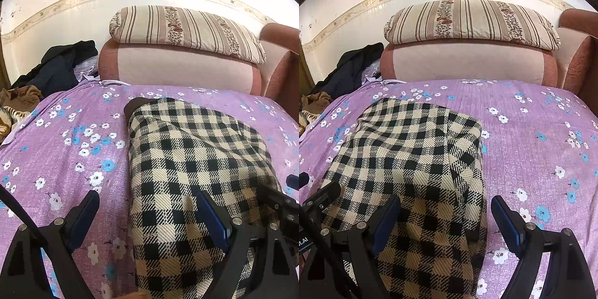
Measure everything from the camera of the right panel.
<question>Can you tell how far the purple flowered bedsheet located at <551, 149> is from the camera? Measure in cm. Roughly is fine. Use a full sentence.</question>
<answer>From the lens, the purple flowered bedsheet located at <551, 149> is about 22 centimeters away.</answer>
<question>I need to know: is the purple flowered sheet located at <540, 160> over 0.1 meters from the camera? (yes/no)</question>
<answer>yes</answer>
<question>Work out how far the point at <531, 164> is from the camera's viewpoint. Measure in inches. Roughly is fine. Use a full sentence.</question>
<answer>The estimated depth of the point at <531, 164> from the camera is 8 inches.</answer>
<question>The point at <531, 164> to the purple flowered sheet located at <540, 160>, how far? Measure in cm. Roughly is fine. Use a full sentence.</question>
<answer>The purple flowered sheet located at <540, 160> lies at a distance from the point at <531, 164> of about 2 centimeters.</answer>
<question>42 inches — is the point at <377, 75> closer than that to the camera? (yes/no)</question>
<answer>yes</answer>
